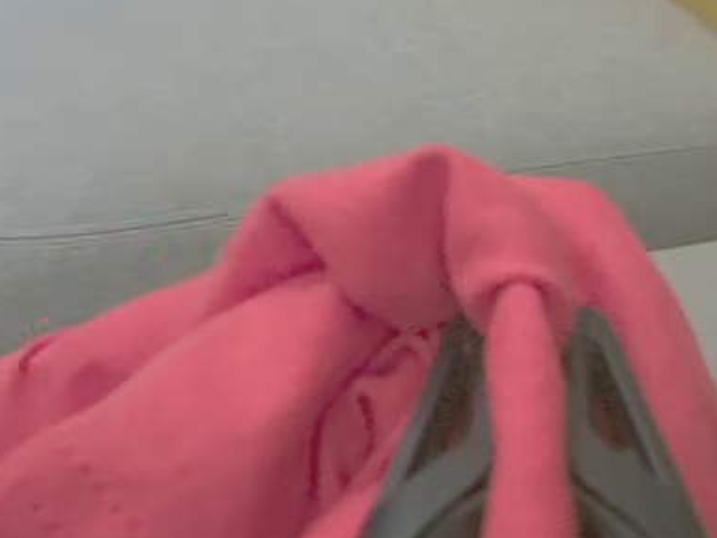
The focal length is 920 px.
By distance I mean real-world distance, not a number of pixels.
**Question:** Can you measure the point at [34, 4] to the point at [187, 180]? Answer in a sentence.
**Answer:** A straight line from the point at [34, 4] to the point at [187, 180] would be 0.230 m long.

**Question:** What's the z-distance of the point at [34, 4] from the camera? Answer in a sentence.
**Answer:** The point at [34, 4] sits 0.618 m from the camera.

**Question:** Along the viewing direction, how far away is the point at [716, 169]? Answer in a sentence.
**Answer:** The distance from the camera to the point at [716, 169] is 0.524 m.

**Question:** How far is the point at [14, 10] from where the picture was taken? Answer in a sentence.
**Answer:** The image puts the point at [14, 10] at a depth of 0.618 m.

**Question:** how far away is the point at [393, 109] from the camera in this shot
Answer in a sentence.
**Answer:** Relative to the camera, the point at [393, 109] sits at a depth of 0.507 m.

**Question:** If I'm looking through this camera, how far away is the point at [355, 113]? Answer in a sentence.
**Answer:** The distance between the lens and the point at [355, 113] is 0.503 m.

**Question:** what's the real distance the point at [355, 113] to the point at [393, 109]
Answer in a sentence.
**Answer:** distance from the point at [355, 113] to the point at [393, 109] is roughly 0.021 m

